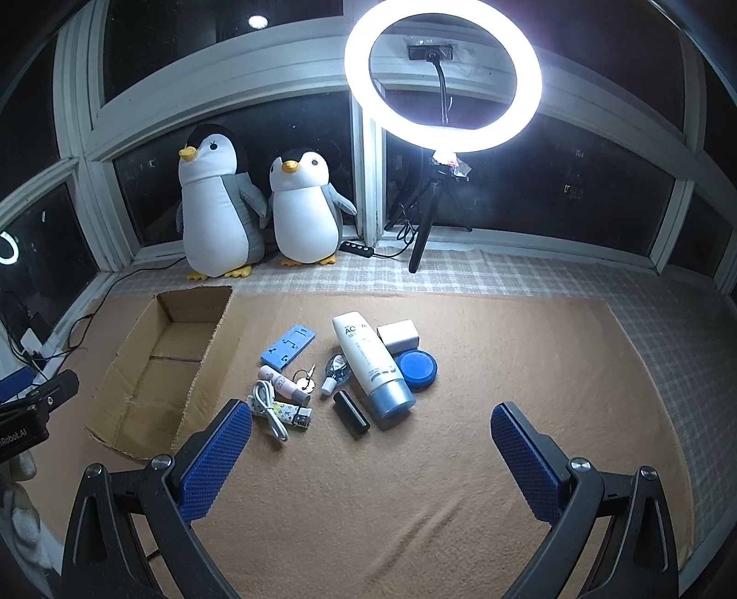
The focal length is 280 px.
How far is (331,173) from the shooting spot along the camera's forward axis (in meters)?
0.505

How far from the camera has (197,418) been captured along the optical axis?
250 mm

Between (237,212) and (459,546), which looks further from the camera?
(237,212)

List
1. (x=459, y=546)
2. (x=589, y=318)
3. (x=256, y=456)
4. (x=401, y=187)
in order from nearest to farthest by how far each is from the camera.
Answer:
(x=459, y=546)
(x=256, y=456)
(x=589, y=318)
(x=401, y=187)

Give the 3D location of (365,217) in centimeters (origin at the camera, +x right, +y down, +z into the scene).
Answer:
(-0.9, -19.7, 52.1)

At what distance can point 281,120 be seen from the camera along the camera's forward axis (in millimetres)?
421

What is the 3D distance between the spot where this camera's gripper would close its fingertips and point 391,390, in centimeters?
16.3

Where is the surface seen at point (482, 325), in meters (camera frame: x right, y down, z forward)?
(0.162, 0.008, 0.390)

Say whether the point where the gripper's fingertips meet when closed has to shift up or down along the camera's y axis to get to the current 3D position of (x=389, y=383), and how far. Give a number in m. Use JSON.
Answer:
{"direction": "down", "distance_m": 0.029}

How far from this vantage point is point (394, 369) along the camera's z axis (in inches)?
11.99

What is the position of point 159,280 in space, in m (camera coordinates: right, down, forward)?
(-0.477, -0.089, 0.513)

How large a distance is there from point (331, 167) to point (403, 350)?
0.382m

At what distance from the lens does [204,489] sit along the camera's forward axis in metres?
0.065

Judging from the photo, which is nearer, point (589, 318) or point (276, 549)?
point (276, 549)

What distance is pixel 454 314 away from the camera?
0.408 metres

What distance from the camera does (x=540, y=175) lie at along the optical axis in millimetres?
466

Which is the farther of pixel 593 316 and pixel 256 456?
pixel 593 316

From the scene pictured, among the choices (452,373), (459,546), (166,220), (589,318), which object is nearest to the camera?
(459,546)

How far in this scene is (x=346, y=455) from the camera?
0.263 m

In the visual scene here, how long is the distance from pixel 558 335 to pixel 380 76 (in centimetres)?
49.0

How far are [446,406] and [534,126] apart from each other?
1.776 feet

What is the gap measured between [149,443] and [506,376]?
45.7 cm

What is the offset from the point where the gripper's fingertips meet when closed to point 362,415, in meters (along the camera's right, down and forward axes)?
(-0.009, 0.063, 0.156)

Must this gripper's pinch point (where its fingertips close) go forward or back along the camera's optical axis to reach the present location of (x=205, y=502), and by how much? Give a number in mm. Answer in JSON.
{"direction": "back", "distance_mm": 66}

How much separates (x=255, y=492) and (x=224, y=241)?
40.7 cm

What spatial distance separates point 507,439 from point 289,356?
0.301 metres

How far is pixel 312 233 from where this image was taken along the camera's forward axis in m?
0.459
